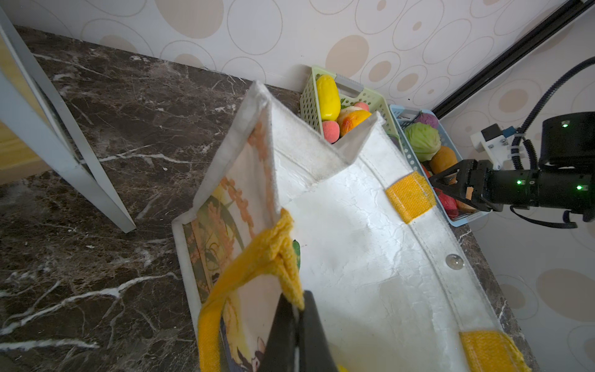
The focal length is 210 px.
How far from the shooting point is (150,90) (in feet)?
1.16

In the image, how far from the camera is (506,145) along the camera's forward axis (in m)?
0.39

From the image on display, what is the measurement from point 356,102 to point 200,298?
50.8 centimetres

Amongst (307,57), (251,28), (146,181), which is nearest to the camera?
(146,181)

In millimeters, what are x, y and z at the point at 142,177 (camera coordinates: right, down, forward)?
(-215, -12, 292)

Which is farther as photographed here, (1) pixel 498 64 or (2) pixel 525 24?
(1) pixel 498 64

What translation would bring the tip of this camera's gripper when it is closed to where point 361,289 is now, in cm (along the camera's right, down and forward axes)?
(8.3, 6.8, 16.3)

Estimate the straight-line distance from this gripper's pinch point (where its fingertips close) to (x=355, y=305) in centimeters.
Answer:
20.5

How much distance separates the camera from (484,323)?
0.662ft

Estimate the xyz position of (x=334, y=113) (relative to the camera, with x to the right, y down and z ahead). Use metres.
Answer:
(0.078, -0.132, 0.404)

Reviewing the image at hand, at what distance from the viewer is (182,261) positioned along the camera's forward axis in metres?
0.26

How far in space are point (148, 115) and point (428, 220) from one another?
415mm

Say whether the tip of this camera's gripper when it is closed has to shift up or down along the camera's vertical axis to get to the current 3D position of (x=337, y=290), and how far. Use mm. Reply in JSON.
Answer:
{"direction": "down", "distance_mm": 75}

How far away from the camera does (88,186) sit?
156 millimetres

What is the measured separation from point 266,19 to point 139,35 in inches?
8.95

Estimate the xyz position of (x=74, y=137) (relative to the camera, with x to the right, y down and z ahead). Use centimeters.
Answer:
(-29.6, -6.2, 27.7)

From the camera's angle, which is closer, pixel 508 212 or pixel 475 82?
pixel 508 212

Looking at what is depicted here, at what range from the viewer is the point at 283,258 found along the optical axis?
8.5cm

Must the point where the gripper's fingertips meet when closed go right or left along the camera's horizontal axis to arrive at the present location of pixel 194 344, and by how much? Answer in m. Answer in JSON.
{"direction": "left", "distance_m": 0.117}

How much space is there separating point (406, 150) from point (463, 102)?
38.9 centimetres

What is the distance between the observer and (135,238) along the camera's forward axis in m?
0.26

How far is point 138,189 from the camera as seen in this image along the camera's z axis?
0.28 metres

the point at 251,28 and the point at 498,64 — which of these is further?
the point at 498,64

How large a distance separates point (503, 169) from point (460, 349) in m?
0.35

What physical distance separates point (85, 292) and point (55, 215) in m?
0.09

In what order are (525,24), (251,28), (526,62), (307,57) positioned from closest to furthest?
(251,28) < (307,57) < (525,24) < (526,62)

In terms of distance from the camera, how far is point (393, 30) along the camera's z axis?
0.46 m
